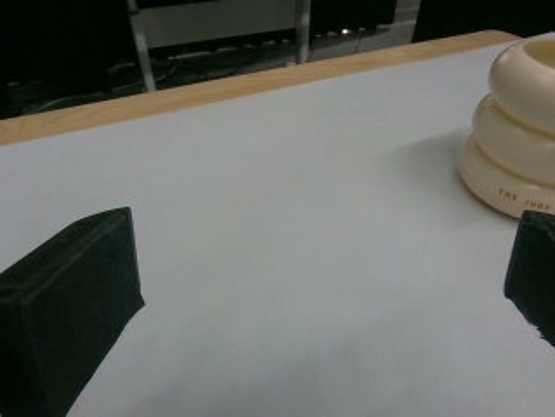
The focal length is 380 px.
Could you estimate how far the point at (382, 101) is from the camera, in inches? Format: JSON
=> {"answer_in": 15.5}
Does the point at (344, 244) sit beyond the 5 in mark from the camera? Format: JSON
=> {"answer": true}
How far is the point at (33, 245) from me, looking through this camera, in inches? Format: JSON
=> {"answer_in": 9.5}
I'd like to know the distance between the point at (158, 52) and the point at (33, 245). Measure in inches. Format: JSON
=> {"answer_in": 74.8}
Depth difference? the point at (321, 39) vs. the point at (158, 52). Measure in inches. Format: JSON
=> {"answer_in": 18.4}
In the actual world, the point at (382, 152) is how far from the point at (382, 101), in inches? Format: JSON
=> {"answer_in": 3.8}
Which is the more faraway one, the point at (470, 21) or the point at (382, 152)? Format: JSON
=> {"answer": "point at (470, 21)"}
